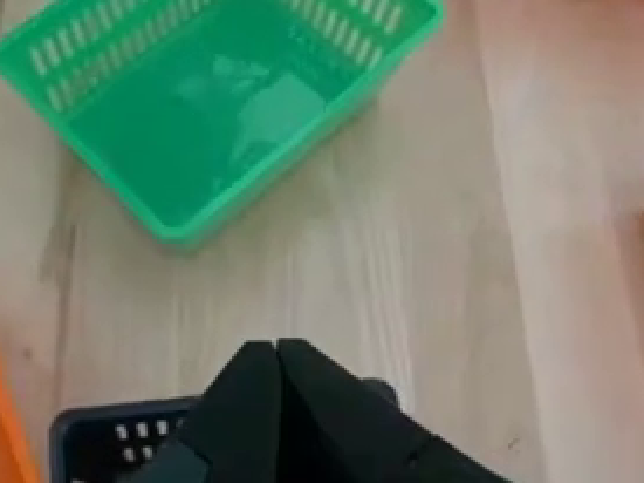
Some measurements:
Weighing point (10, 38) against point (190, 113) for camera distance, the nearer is point (10, 38).
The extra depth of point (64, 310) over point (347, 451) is 8.9 in.
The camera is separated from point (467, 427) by 11.9 in.
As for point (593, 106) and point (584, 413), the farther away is point (593, 106).
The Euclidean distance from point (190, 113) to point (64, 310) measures 4.2 in.
